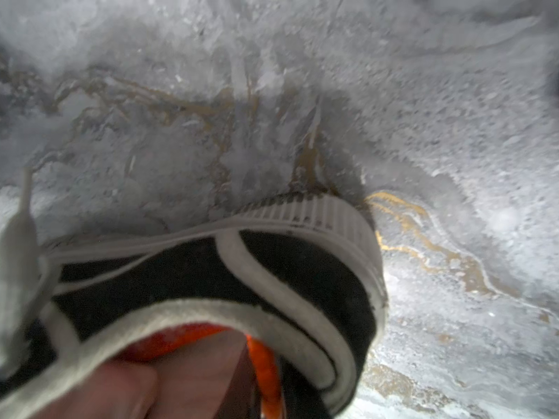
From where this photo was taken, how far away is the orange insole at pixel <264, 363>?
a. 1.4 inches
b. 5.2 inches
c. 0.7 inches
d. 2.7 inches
d.
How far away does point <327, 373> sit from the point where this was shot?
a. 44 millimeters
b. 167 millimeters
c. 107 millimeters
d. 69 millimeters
d.
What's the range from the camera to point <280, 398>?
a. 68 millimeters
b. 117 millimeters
a.
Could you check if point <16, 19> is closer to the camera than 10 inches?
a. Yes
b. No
a.
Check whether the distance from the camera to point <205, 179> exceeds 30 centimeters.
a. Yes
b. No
b.
